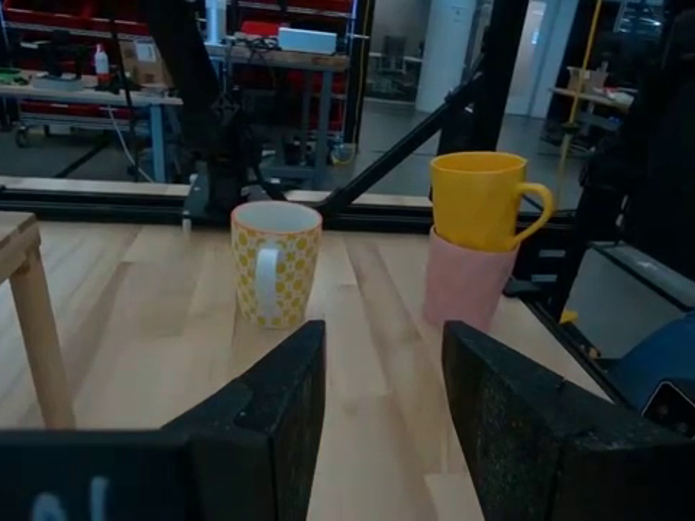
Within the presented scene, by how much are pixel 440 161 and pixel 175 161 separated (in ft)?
10.09

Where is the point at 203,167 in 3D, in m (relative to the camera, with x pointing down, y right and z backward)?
(-0.151, -0.233, -0.759)

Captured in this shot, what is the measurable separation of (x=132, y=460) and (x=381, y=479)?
0.32 meters

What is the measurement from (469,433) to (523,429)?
2.2 centimetres

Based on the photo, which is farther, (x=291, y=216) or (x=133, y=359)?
(x=291, y=216)

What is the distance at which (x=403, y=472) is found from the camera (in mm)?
327

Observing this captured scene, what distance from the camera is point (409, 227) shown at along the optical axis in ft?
2.41

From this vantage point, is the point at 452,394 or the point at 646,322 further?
the point at 646,322

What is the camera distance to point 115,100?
2.65 metres

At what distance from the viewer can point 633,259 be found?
9.911 feet

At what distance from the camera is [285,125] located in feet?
11.66

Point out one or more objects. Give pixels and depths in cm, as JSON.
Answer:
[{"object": "orange mug", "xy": [484, 200], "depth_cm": 42.3}]

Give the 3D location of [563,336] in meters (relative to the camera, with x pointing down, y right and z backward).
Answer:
(0.082, 0.233, -0.501)

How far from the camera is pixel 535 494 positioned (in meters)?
0.07

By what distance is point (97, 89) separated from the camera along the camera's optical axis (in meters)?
2.75

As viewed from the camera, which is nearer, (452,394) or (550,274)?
(452,394)

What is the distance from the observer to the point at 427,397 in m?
0.40

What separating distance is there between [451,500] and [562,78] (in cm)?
570.2
